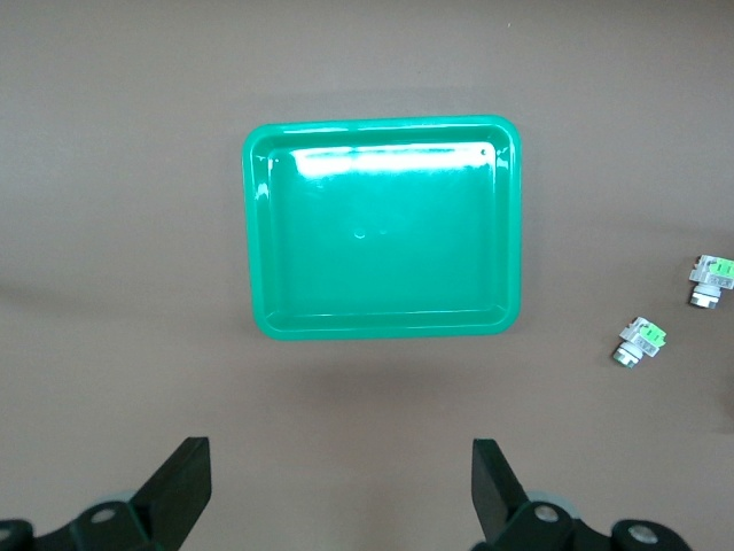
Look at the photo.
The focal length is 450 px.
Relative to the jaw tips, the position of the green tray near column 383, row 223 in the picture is higher.
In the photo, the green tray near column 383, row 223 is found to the right of the gripper.
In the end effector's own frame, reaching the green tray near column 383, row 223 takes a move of 0.026 m right, 0.099 m up and 0.412 m forward.
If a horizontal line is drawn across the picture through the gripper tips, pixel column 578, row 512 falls below it.
